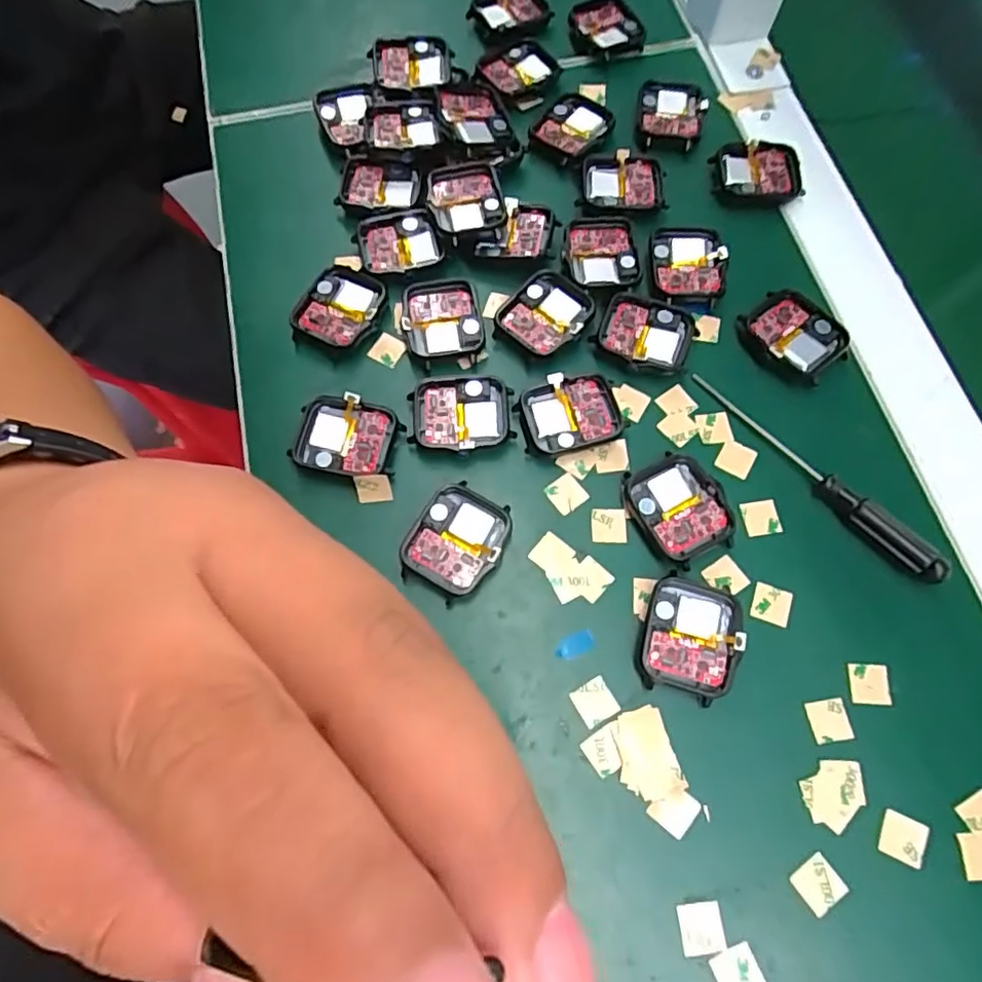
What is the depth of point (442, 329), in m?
0.290
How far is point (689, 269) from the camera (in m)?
0.300
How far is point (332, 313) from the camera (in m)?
0.292
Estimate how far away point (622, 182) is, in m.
0.318
